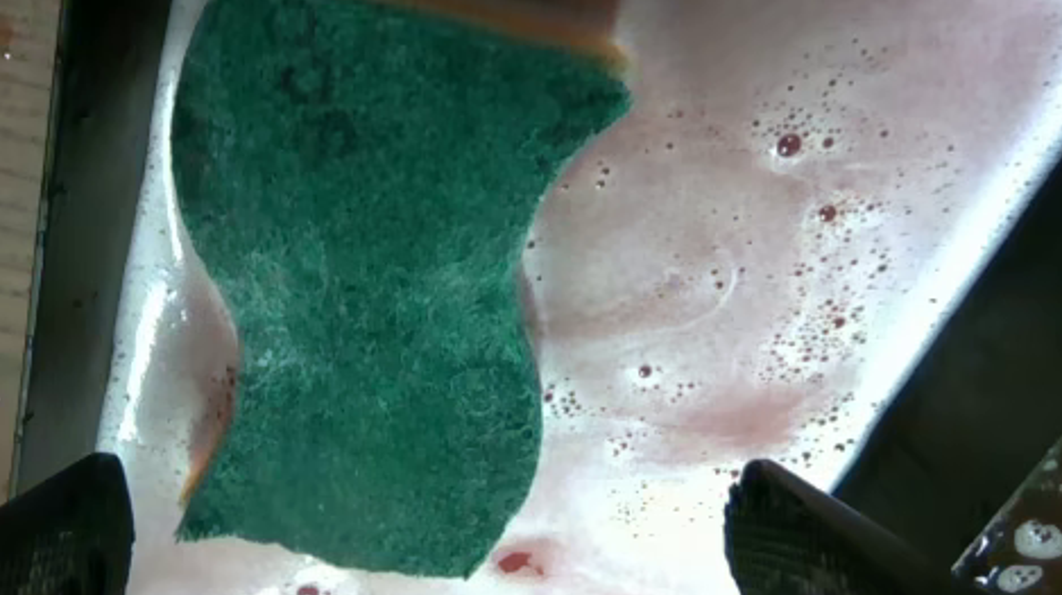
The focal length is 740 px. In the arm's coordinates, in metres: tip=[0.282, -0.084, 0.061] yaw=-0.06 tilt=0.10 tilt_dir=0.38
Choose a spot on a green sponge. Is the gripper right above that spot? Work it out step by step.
Green sponge: at (383, 125)
Going straight down, the gripper lands at: (401, 309)
Error right in the image ≈ -0.003 m
Error up in the image ≈ 0.037 m
Image right, in the arm's axes = (cos(yaw), sin(yaw)) = (cos(-0.06), sin(-0.06)) = (0.998, -0.060)
Image up, in the arm's axes = (-sin(yaw), cos(yaw)) = (0.060, 0.998)
Move = error right × image right + error up × image up = -0.003 × (0.998, -0.060) + 0.037 × (0.060, 0.998) = (-0.001, 0.037) m
Goal = tip + move = (0.282, -0.084) + (-0.001, 0.037) = (0.281, -0.047) m
Distance to move = √((-0.001)² + 0.037²) = 0.037 m
Lined up (within 0.02 m)? 0.037 ≥ 0.02, so no
